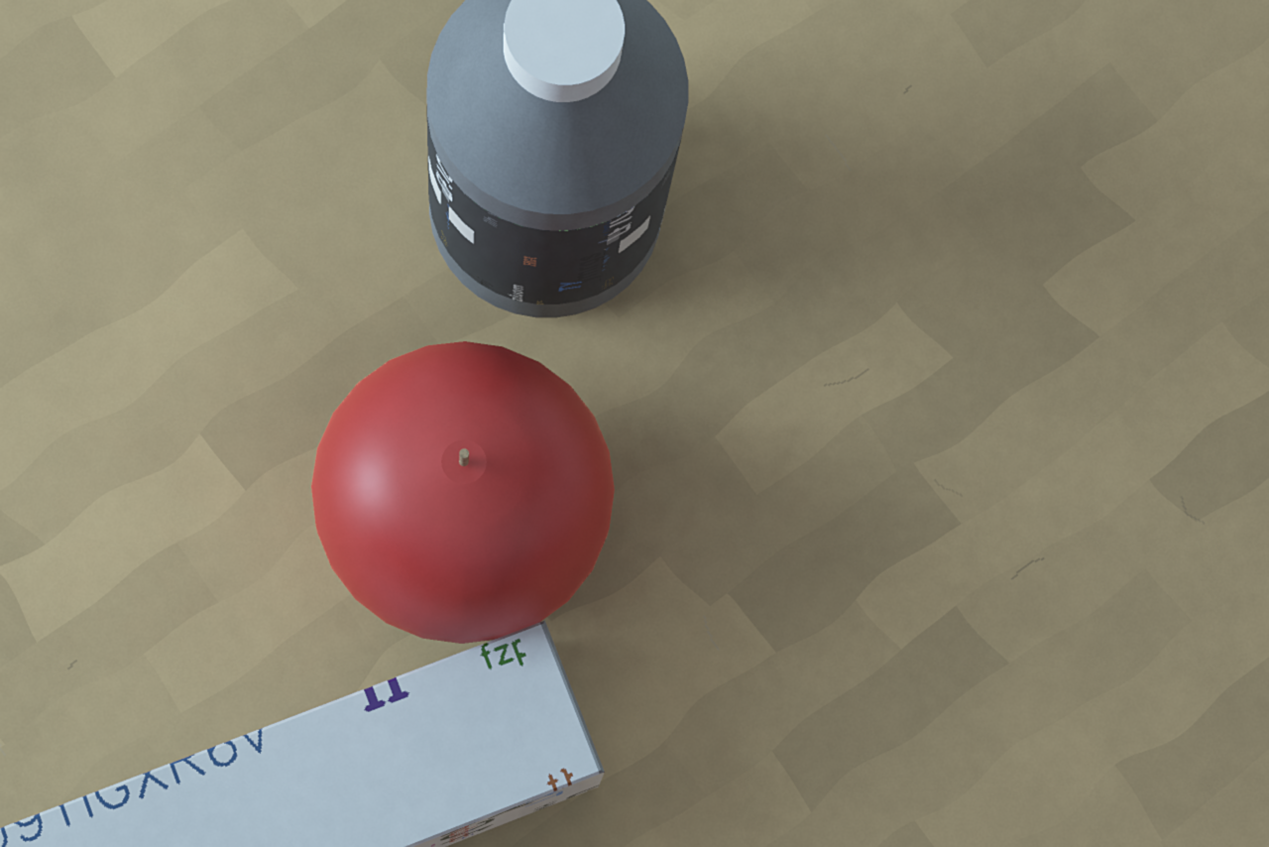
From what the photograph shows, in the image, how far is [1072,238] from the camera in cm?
91.5

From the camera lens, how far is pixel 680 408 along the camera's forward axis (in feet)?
2.939

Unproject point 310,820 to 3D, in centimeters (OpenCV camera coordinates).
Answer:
(-8.7, 10.7, 82.5)

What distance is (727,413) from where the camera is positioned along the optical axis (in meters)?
0.896

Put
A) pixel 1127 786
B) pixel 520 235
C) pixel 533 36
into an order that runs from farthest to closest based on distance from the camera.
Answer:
pixel 1127 786, pixel 520 235, pixel 533 36

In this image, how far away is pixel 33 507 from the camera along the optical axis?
0.878 m

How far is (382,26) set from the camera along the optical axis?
0.917 meters

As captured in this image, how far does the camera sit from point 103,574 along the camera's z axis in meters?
0.875

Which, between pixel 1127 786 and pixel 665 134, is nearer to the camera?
pixel 665 134

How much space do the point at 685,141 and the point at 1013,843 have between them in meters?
0.228

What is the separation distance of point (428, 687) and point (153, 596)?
0.305ft

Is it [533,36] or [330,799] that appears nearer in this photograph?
[533,36]

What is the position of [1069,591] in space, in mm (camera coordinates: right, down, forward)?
(126, 49, 890)

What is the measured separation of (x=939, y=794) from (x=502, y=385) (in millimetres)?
177

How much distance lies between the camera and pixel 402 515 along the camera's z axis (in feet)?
2.657

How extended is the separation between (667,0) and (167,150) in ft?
0.514

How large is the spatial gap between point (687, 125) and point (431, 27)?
0.270ft

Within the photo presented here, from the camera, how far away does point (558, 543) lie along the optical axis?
819mm

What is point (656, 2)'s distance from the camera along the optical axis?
924mm

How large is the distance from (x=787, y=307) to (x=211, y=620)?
191 mm

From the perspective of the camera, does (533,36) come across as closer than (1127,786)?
Yes

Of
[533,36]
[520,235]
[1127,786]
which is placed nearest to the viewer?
[533,36]

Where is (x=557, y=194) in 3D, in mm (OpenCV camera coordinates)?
(-20, -59, 795)
